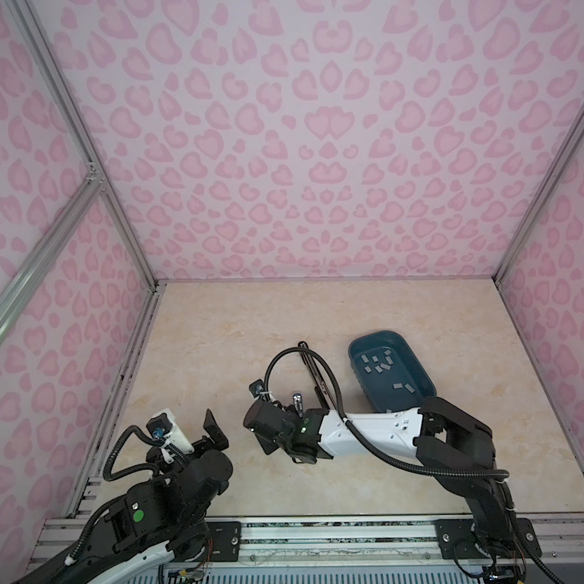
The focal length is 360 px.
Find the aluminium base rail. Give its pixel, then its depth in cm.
(264, 539), 76.1 cm
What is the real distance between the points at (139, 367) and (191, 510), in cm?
56.1
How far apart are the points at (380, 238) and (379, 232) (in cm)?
2.4
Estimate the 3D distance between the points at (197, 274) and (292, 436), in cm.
77.7
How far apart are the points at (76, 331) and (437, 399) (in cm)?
84.7
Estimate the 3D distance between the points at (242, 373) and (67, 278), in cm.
48.6
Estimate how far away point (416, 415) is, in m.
0.52
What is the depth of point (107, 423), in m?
0.96
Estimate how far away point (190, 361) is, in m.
1.04
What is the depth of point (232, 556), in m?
0.73
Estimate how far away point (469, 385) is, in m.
0.98
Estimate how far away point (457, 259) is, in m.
1.22
